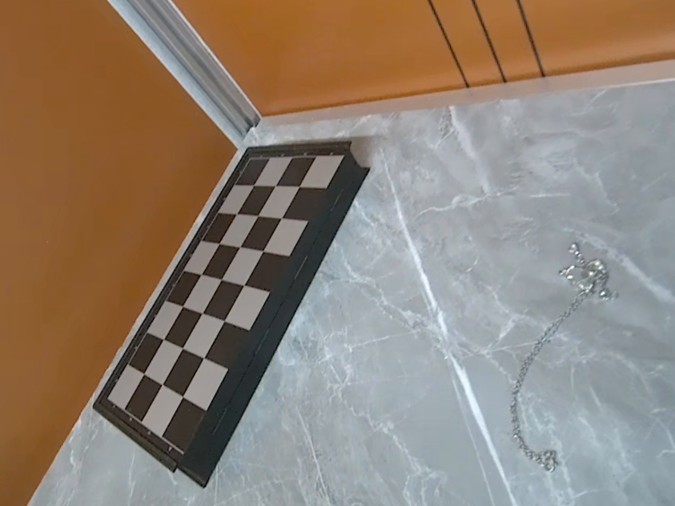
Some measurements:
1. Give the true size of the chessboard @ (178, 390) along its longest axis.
About 31.1 cm.
